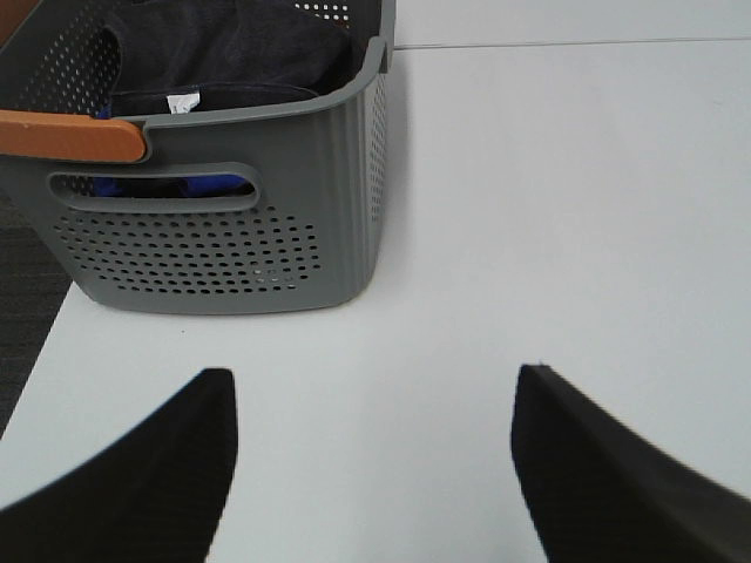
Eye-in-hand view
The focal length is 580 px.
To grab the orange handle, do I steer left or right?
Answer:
left
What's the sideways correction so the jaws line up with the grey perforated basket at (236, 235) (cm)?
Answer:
left 8.3
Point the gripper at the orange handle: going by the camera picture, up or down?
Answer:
up
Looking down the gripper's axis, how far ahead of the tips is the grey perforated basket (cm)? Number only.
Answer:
24.7
